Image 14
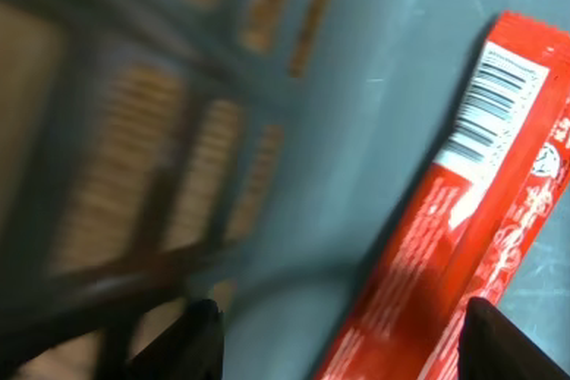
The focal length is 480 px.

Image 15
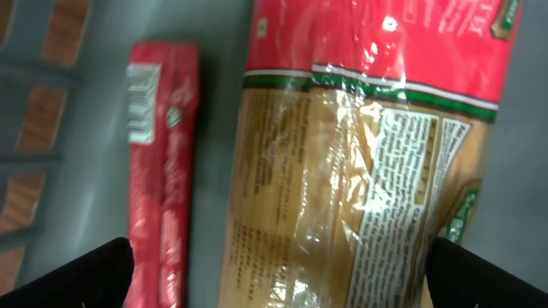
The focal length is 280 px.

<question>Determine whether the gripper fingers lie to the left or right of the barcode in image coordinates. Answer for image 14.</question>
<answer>left</answer>
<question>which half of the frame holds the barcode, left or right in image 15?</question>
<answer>left</answer>
